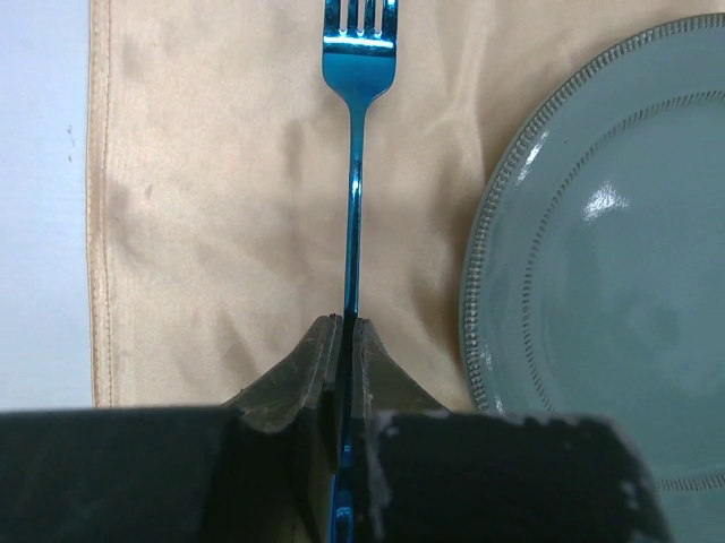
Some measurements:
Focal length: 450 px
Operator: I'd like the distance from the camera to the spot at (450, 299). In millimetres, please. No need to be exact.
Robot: About 179 millimeters
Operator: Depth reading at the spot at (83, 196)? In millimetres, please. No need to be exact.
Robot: About 159 millimeters
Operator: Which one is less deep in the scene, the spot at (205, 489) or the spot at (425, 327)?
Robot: The spot at (205, 489)
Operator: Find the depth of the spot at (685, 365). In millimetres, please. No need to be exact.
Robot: About 191 millimeters
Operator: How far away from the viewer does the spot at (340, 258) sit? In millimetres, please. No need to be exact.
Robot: About 172 millimeters
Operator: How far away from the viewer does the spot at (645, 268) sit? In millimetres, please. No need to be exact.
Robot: About 183 millimeters
